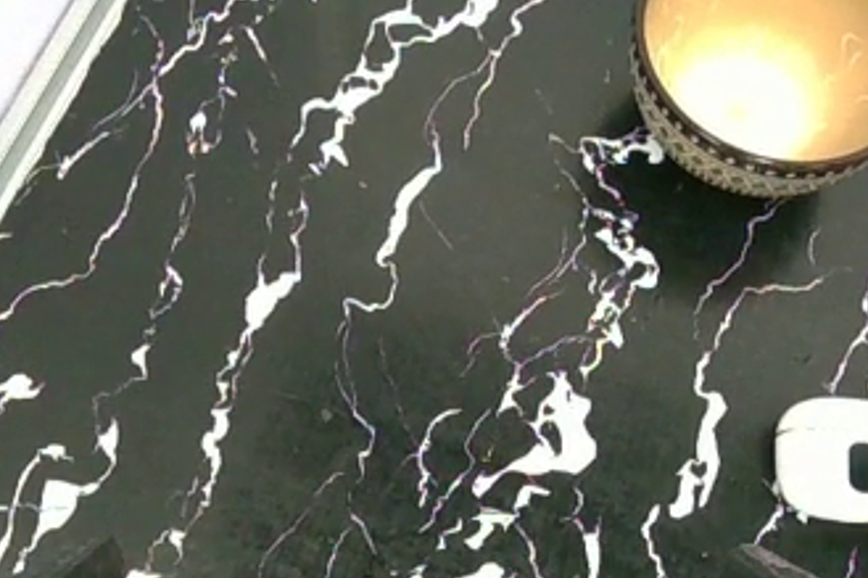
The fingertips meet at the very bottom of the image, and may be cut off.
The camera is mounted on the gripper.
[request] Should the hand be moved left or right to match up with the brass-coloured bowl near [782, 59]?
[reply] right
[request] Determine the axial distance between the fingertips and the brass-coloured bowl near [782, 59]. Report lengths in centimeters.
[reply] approx. 30.1 cm
